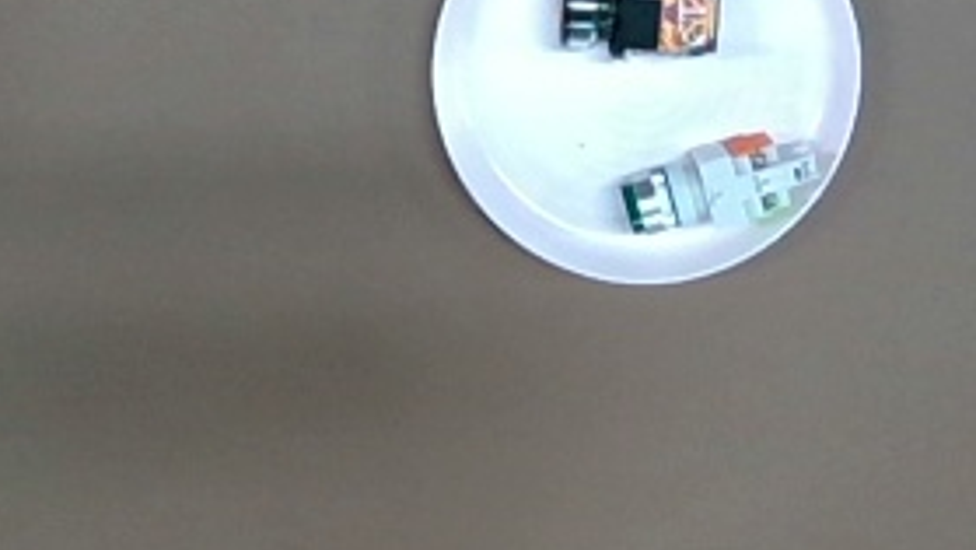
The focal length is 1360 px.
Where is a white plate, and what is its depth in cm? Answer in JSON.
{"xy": [543, 124], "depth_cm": 60.4}
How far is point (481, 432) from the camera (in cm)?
62.9
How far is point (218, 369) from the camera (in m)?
0.630
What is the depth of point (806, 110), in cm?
59.5
